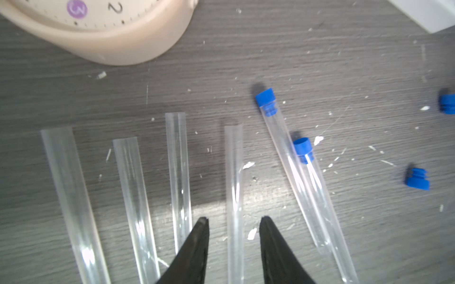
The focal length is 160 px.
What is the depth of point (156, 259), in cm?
13.6
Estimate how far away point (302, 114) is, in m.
0.154
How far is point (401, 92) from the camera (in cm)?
17.4
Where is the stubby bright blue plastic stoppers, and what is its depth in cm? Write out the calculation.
Position in the image: (265, 97)
Endpoints: (263, 91), (272, 115)
Size in the image = sqrt((272 - 263)**2 + (115 - 91)**2) = 26 px
Real size ~ 2.1 cm
Depth = focal length * real size / size in the image = 160 * 2.1 / 26 = 12.9 cm
